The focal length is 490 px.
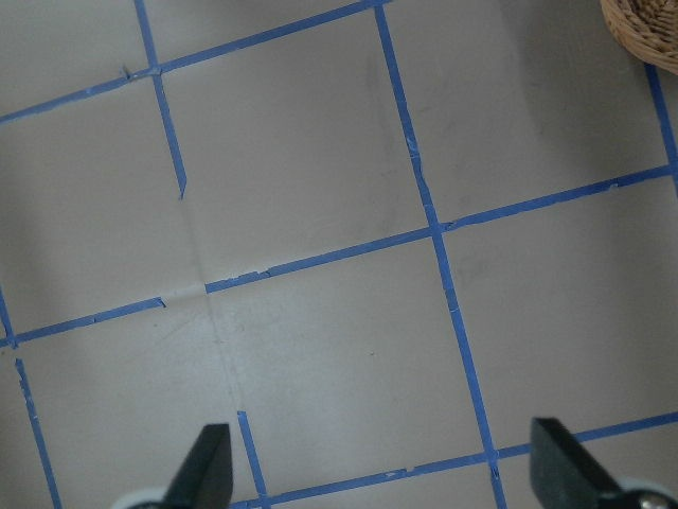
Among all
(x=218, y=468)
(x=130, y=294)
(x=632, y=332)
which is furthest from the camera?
(x=130, y=294)

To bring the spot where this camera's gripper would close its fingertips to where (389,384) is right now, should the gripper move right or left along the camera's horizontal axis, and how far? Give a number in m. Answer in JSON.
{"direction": "right", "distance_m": 0.038}

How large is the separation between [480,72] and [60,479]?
633 millimetres

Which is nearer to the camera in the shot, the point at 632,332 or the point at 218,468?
the point at 218,468

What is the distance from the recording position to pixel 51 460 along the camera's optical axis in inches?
21.87

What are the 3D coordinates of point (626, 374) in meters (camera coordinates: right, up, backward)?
(0.282, -0.119, -0.486)

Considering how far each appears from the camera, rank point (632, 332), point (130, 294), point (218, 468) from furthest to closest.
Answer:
point (130, 294)
point (632, 332)
point (218, 468)

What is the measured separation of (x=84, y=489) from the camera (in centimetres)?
55.3

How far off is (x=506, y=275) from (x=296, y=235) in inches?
8.56

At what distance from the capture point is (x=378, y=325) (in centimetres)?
50.9

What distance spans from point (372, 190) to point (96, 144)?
30.2 centimetres

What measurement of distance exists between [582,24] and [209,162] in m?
0.395

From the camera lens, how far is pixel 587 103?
477 mm

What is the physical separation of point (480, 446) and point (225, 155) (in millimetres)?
401

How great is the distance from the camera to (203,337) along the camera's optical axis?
52.9 cm

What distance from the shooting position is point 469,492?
0.508 metres

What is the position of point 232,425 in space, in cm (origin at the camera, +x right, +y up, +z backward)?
(-11.7, -18.4, -53.1)

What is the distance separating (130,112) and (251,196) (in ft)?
0.523

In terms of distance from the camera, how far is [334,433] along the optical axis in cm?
51.9

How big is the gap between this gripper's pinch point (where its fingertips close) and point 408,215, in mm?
358

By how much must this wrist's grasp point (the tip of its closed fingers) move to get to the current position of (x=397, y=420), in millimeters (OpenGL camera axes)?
(47, -115, -352)

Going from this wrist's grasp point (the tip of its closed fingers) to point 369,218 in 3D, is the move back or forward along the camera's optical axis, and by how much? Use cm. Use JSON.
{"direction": "forward", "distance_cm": 34.4}

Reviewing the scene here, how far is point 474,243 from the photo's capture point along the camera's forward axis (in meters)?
0.495

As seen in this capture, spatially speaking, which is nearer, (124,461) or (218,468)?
(218,468)

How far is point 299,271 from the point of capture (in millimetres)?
515

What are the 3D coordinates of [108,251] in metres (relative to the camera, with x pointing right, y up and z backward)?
(-0.253, 0.003, -0.536)

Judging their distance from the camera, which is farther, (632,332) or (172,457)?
(172,457)
